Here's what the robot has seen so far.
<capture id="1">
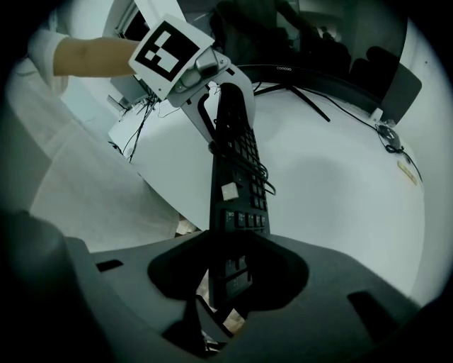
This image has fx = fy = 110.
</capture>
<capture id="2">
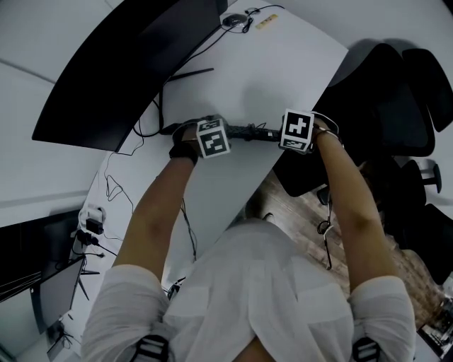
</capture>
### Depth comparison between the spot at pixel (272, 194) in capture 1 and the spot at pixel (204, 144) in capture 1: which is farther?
the spot at pixel (204, 144) in capture 1

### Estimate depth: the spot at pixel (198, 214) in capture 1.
22.0 cm

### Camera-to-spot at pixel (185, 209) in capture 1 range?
23.2 cm

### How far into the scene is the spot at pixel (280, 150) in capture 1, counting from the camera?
23.2 cm

